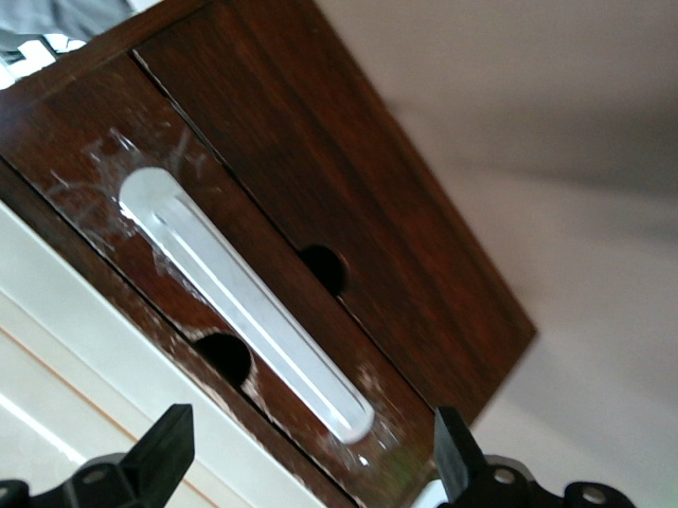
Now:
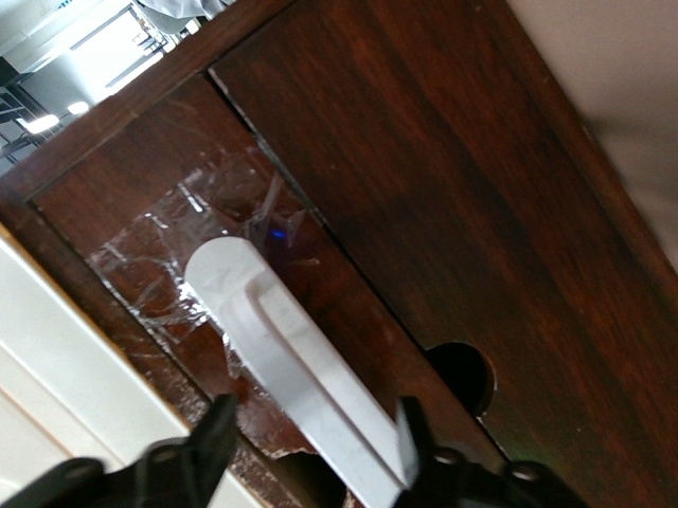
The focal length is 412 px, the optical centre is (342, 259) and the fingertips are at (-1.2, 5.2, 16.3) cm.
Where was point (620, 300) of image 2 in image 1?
[420, 216]
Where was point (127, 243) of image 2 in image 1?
[68, 173]
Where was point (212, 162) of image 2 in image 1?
[136, 116]
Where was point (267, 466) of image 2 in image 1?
[189, 344]
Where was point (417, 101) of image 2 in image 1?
[281, 83]
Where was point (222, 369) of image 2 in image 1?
[152, 270]
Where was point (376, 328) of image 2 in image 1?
[263, 236]
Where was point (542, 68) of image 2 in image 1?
[357, 70]
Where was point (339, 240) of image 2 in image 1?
[234, 173]
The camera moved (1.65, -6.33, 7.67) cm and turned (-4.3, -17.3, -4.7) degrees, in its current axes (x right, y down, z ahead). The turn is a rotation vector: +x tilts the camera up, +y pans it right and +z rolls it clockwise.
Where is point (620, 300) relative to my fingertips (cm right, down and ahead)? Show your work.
Match in image 1: (420, 216)
Lens distortion: small
Without the rotation = (420, 216) rotated by (4.3, 17.3, 4.7) degrees = (568, 190)
Shift in y = 190 - 300 = -110 px
Pixels from centre = 190 - 259 = -69 px
Depth = (focal length · move down - pixels from centre · move ahead) / shift = (412 · (-6.33) - (-69) · 7.67) / (-110) = (-2607.96 - (-529.23)) / (-110) = -2078.73 / (-110) = 18.9 cm
Right of the camera = (x - centre x) · depth / focal length = (620 - 342) · 18.9 / 412 = 12.8 cm
Down from the camera = (y - centre y) · depth / focal length = (300 - 259) · 18.9 / 412 = 1.9 cm
Offset = (right, down, depth) - fingertips = (12.8, 1.9, 18.9) - (-1.2, 5.2, 16.3) = (14.0, -3.3, 2.6) cm
Is that point where the fingertips would close? no
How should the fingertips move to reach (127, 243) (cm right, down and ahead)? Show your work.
Match in image 1: (68, 173)
Lens distortion: small
Without the rotation = (68, 173) rotated by (4.3, 17.3, 4.7) degrees = (226, 139)
Shift in y = 139 - 243 = -104 px
Pixels from centre = 139 - 259 = -120 px
Depth = (focal length · move down - pixels from centre · move ahead) / shift = (412 · (-6.33) - (-120) · 7.67) / (-104) = (-2607.96 - (-920.4)) / (-104) = -1687.56 / (-104) = 16.2 cm
Right of the camera = (x - centre x) · depth / focal length = (127 - 342) · 16.2 / 412 = -8.5 cm
Down from the camera = (y - centre y) · depth / focal length = (243 - 259) · 16.2 / 412 = -0.6 cm
Offset = (right, down, depth) - fingertips = (-8.5, -0.6, 16.2) - (-1.2, 5.2, 16.3) = (-7.3, -5.8, -0.1) cm
Is that point where the fingertips would close? no
